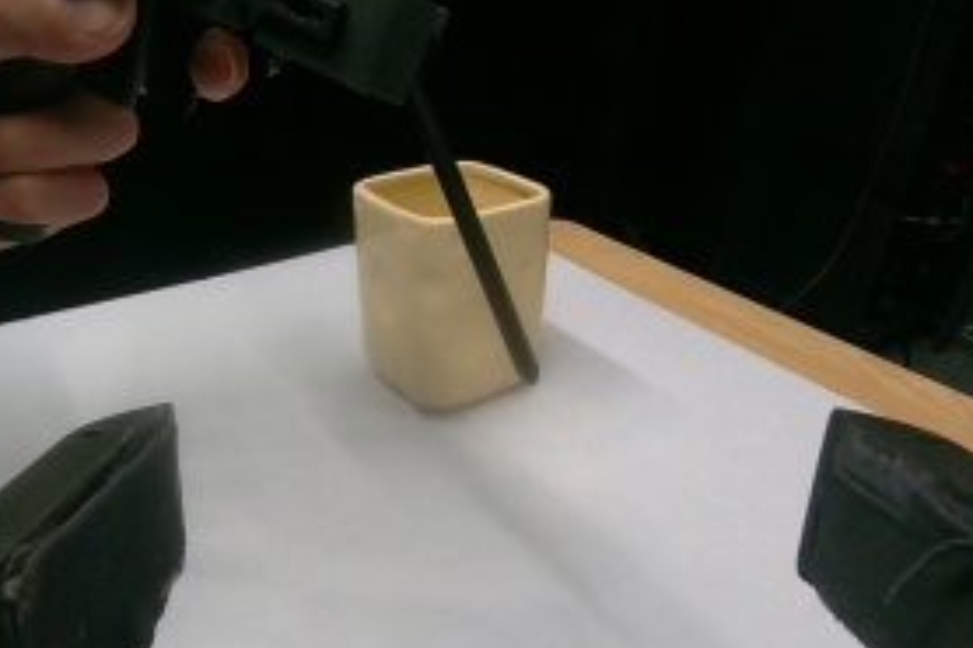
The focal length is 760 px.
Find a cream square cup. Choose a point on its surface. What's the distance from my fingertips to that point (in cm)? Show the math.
Where the fingertips would meet: at (475, 457), depth ≈ 11.2 cm
Cream square cup: at (453, 285), depth ≈ 36.5 cm
Ahead = object depth − fingertip depth = 36.5 − 11.2 = 25.3 cm
Right of the fingertips ≈ 0.9 cm
Down from the fingertips ≈ -6.7 cm
Straight-line distance = √(ahead² + right² + down²) = √(25.3² + 0.9² + (-6.7)²) = 26.2 cm
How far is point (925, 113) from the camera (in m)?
1.272
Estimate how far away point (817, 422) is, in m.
0.401
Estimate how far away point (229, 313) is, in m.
0.524
